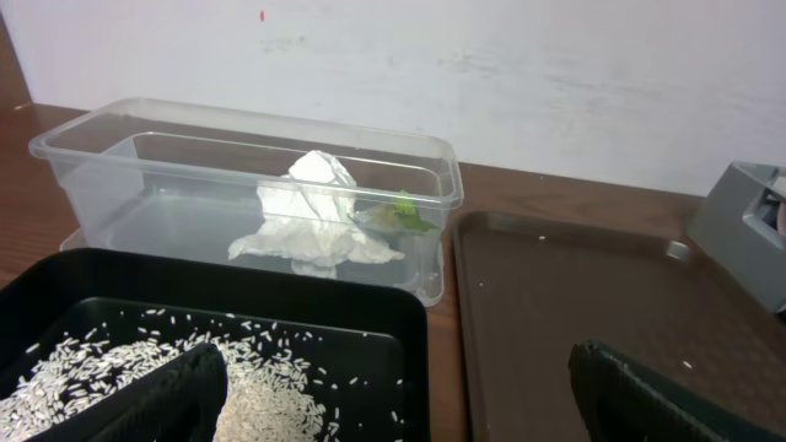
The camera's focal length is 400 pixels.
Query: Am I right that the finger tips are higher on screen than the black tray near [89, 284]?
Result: no
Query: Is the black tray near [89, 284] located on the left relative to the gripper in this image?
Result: yes
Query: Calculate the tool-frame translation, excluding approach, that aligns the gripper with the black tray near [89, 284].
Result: 9.1 inches to the left; 4.0 inches down
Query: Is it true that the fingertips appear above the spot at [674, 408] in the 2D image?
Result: yes
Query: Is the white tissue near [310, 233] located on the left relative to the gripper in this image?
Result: yes
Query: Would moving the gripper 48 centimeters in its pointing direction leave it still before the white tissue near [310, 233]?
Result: no
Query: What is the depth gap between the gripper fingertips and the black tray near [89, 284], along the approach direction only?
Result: approx. 6.9 inches
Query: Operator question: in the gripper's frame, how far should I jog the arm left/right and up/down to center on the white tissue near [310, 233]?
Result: 2.7 inches to the left; 3.0 inches down
